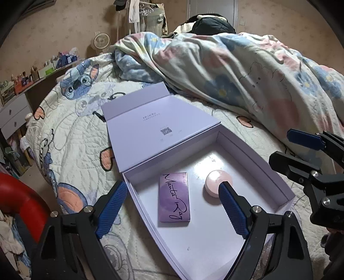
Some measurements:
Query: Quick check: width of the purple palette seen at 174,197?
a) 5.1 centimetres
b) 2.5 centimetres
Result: a)
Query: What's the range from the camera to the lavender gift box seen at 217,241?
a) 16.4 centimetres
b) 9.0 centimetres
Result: a)
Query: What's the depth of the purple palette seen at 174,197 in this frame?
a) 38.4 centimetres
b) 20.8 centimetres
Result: b)
